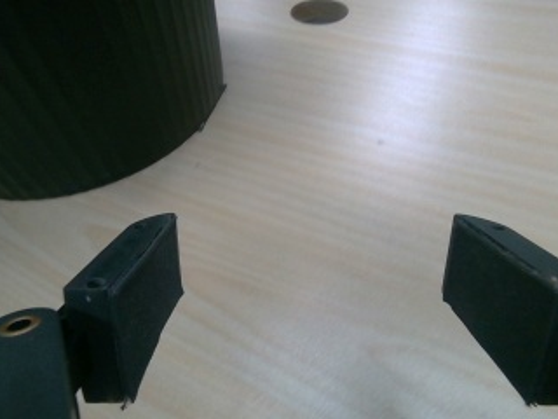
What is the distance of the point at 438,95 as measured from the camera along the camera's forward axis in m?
0.243

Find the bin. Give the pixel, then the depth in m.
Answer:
(56,86), 0.162 m

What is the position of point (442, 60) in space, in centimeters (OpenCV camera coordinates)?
(11.6, -10.6, 26.9)

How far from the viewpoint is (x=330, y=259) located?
17.3cm

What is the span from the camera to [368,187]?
19.8 cm

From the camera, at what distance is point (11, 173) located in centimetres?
18.8

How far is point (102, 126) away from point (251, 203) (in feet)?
0.271

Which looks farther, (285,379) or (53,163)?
(53,163)

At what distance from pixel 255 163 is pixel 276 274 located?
7.1 cm

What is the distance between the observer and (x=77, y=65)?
0.161m

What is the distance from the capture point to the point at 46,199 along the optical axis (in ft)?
0.672

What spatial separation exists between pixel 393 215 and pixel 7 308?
0.599ft

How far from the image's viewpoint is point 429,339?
0.150 metres

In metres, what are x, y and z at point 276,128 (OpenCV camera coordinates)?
(-0.002, -0.049, 0.231)

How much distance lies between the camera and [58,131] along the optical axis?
176 millimetres

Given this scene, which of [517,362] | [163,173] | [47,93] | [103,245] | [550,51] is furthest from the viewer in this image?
[550,51]

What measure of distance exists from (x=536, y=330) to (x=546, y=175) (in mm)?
164

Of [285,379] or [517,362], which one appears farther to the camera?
[285,379]

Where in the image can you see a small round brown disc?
[319,9]
